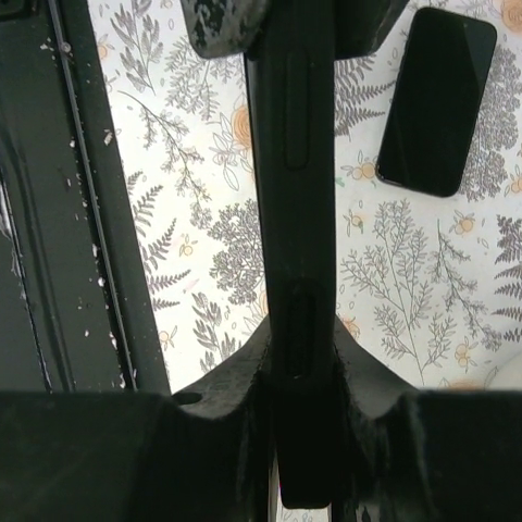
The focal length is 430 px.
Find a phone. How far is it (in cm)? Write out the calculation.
Position in the image: (445, 67)
Edge pixels: (395, 92), (477, 112)
Size in the image = √((477 − 395)² + (112 − 92)²) = 84 px
Physical size ≈ 7.0 cm
Distance = focal length × physical size / size in the image = 430 × 7.0 / 84 = 35.8 cm
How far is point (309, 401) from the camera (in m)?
0.087
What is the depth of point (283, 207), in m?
0.075
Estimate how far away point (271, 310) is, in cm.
8.2
